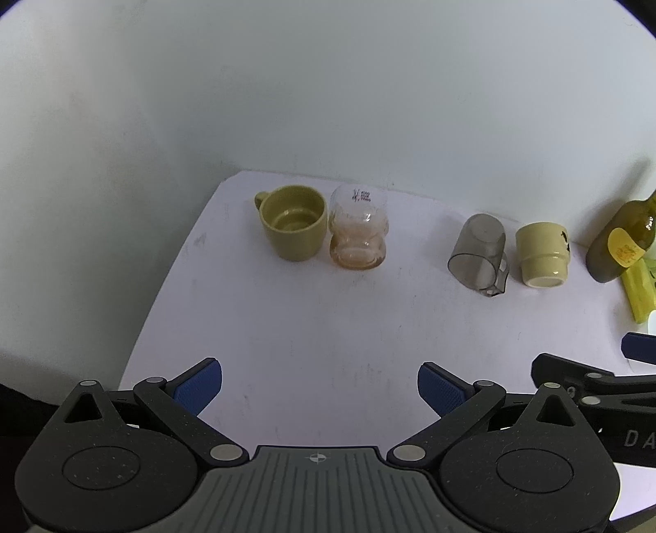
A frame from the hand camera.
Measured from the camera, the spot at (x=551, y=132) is 12.6 inches away.
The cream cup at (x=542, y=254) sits 14.0 inches from the camera.
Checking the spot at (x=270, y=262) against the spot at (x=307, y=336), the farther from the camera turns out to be the spot at (x=270, y=262).
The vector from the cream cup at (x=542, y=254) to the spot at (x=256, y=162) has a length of 20.6 inches.
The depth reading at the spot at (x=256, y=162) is 22.0 inches.
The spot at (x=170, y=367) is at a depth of 14.6 inches.
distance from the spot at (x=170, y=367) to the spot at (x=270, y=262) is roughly 8.4 inches
